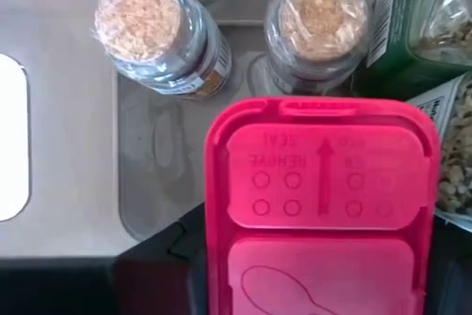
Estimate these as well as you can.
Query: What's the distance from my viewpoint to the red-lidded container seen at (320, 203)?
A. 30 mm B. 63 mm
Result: B
